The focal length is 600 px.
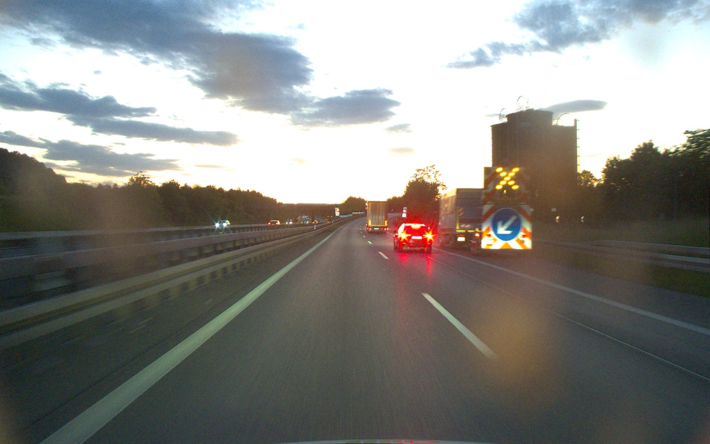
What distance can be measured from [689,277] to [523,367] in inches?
424

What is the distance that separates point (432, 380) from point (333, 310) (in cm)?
478

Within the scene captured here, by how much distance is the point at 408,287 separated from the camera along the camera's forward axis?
46.2 feet

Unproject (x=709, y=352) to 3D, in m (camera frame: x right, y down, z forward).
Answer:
(4.23, 1.54, 7.23)

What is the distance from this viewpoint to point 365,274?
17.5 metres

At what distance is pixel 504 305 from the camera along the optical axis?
1130cm

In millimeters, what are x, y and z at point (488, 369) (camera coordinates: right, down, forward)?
(1340, 1508, 6264)

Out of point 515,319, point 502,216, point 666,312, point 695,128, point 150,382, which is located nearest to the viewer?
point 150,382

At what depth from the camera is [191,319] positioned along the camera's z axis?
9.24 meters

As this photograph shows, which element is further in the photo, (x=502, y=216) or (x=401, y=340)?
(x=502, y=216)

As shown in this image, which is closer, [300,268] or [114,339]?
[114,339]

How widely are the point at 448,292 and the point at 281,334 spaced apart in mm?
5963

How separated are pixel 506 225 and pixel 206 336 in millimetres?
21276

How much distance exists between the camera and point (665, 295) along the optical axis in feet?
42.5

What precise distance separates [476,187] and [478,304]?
661 inches

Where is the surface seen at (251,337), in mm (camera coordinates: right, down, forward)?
(-1460, 1518, 7956)

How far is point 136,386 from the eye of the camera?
552cm

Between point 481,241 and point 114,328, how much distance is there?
68.8ft

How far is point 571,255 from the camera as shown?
24618 millimetres

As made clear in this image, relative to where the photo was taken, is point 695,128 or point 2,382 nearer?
point 2,382

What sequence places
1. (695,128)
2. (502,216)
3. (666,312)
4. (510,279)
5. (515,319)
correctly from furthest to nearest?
(695,128) → (502,216) → (510,279) → (666,312) → (515,319)

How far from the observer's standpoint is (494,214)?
89.7 feet

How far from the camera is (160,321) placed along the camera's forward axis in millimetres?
9193
